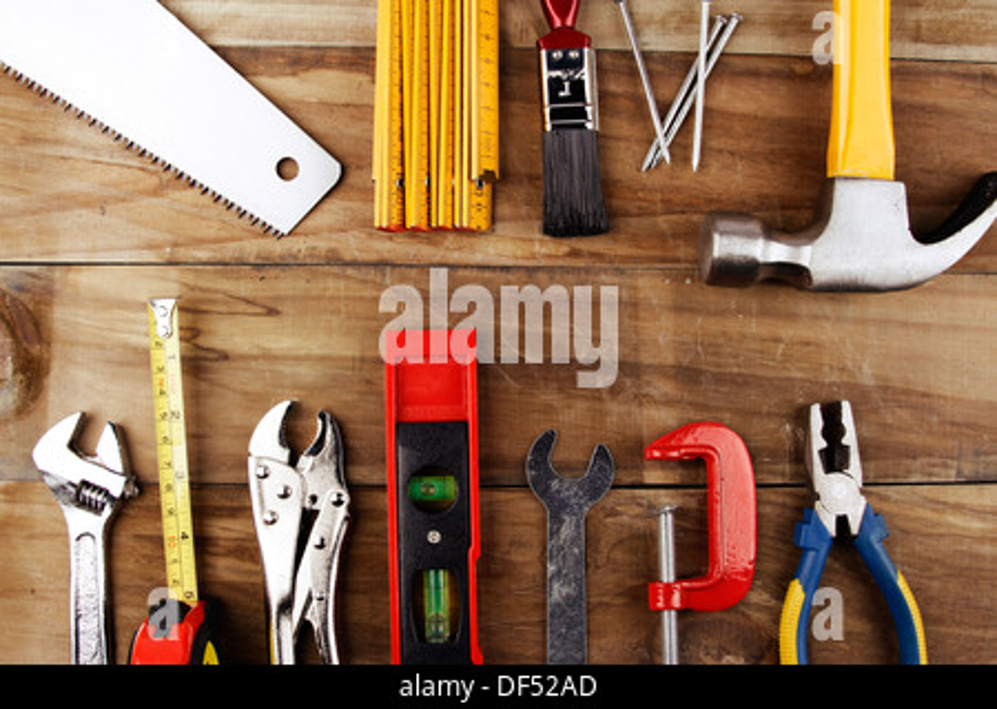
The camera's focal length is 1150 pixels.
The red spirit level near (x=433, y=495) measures 4.2 centimetres across.
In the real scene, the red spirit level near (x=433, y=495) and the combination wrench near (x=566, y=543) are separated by 7.1 centimetres, point to point.
